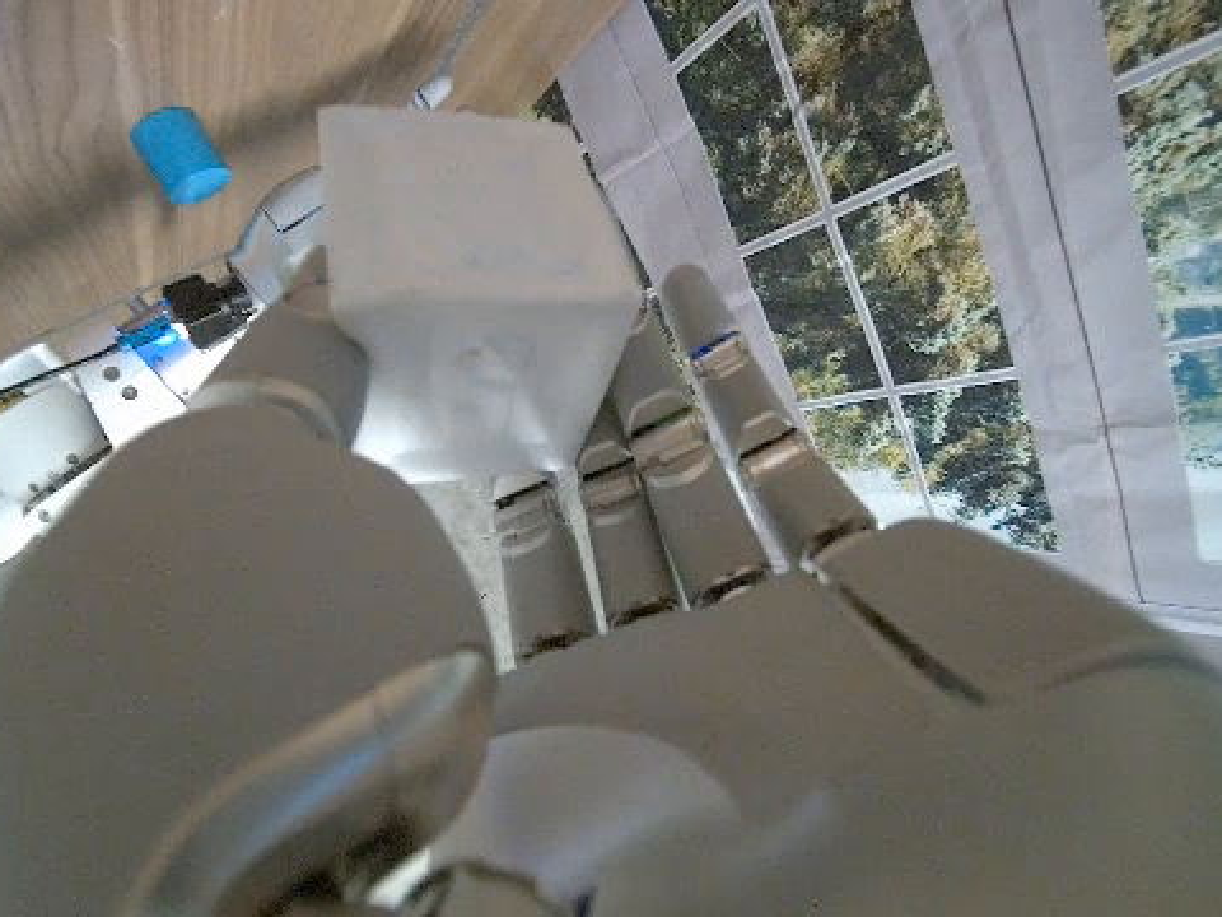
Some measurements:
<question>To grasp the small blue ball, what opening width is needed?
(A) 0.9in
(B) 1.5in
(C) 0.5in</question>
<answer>B</answer>
